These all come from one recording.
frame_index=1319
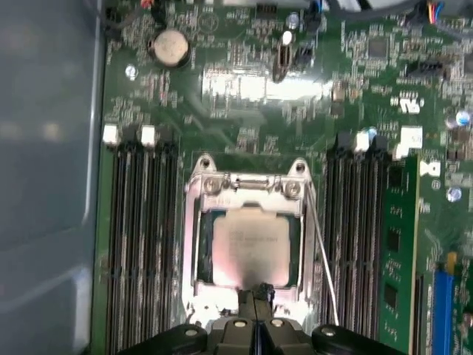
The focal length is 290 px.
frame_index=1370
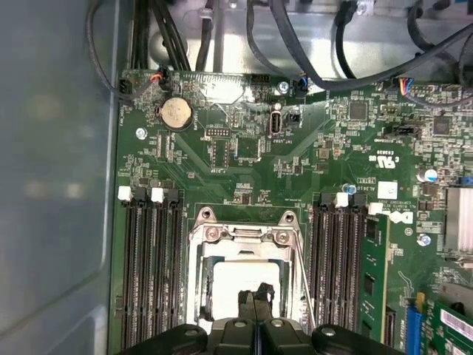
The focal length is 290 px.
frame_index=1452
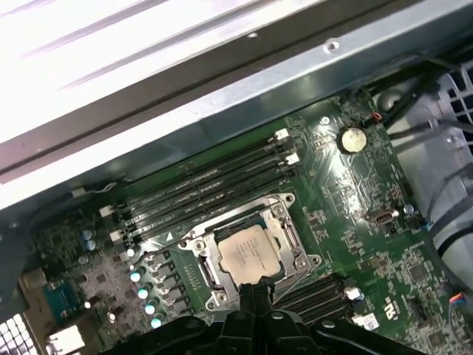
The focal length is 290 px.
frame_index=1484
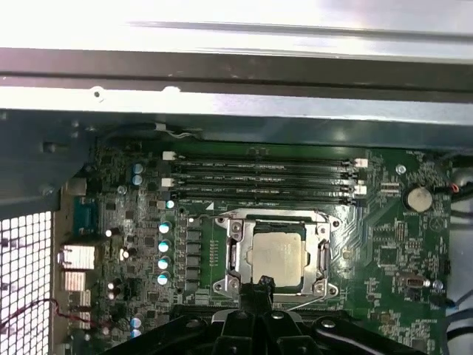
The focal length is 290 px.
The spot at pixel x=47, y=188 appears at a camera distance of 17.0 centimetres.
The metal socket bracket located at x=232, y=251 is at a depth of 23.6 centimetres.
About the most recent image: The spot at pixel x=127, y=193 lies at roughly 24.1 centimetres from the camera.
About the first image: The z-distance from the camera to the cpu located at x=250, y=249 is 16.5 centimetres.
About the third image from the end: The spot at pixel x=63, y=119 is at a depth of 14.1 centimetres.
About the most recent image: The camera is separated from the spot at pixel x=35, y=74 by 8.9 centimetres.
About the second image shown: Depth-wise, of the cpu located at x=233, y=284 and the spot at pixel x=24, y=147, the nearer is the spot at pixel x=24, y=147.
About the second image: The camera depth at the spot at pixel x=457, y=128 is 19.9 centimetres.
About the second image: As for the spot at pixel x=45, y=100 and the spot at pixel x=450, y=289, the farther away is the spot at pixel x=450, y=289.
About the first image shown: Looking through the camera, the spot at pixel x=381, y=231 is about 16.8 centimetres away.
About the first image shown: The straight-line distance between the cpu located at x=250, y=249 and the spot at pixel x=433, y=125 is 13.2 centimetres.
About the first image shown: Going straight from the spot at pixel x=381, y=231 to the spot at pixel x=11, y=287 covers 18.0 centimetres.
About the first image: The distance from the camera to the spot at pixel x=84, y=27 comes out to 15.4 centimetres.
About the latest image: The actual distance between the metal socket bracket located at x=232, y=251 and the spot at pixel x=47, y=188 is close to 13.7 centimetres.
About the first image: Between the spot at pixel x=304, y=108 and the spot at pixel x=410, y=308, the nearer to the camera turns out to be the spot at pixel x=410, y=308.
